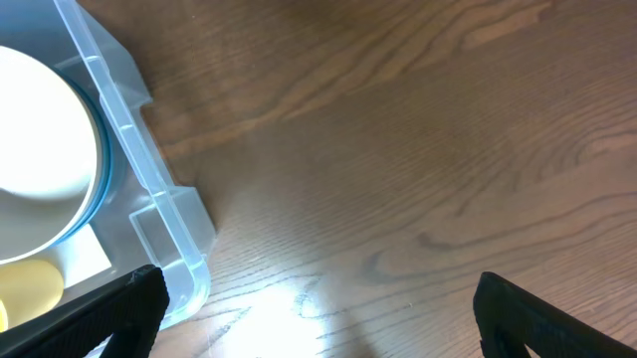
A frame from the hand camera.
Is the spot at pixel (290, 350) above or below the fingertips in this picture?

In the picture, the spot at pixel (290, 350) is below the fingertips.

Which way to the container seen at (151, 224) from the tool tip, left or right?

I'd say left.

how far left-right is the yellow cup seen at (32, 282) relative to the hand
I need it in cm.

It comes to 26.3 cm left.

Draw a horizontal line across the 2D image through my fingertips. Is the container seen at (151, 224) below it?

No.

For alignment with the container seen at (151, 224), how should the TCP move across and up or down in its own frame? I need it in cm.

It's 17.7 cm left and 11.7 cm down in the gripper's frame.

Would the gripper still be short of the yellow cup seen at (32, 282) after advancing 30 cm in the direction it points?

No.

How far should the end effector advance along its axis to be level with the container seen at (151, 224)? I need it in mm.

219 mm more.

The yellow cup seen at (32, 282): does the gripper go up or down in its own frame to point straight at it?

It's down.

